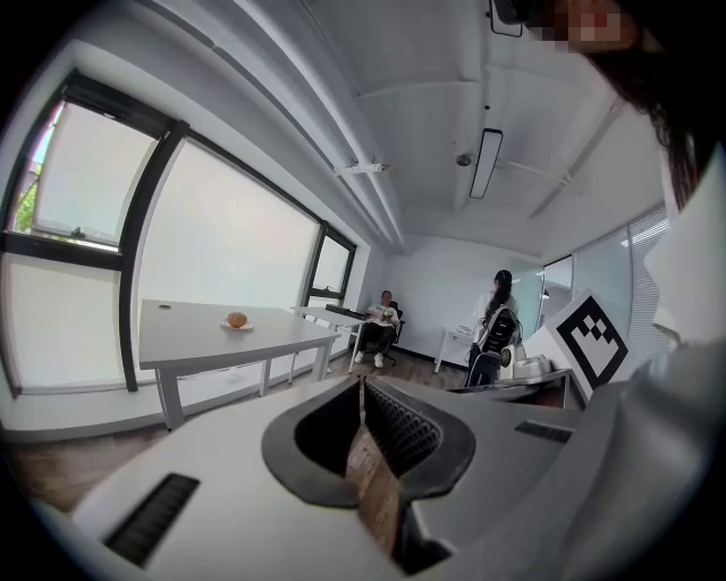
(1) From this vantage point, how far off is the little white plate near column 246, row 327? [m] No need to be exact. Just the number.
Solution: 0.6
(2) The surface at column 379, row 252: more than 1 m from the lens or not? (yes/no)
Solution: yes
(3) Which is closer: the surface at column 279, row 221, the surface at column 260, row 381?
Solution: surface at column 260, row 381
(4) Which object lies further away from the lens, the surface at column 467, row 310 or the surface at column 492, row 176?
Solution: surface at column 467, row 310
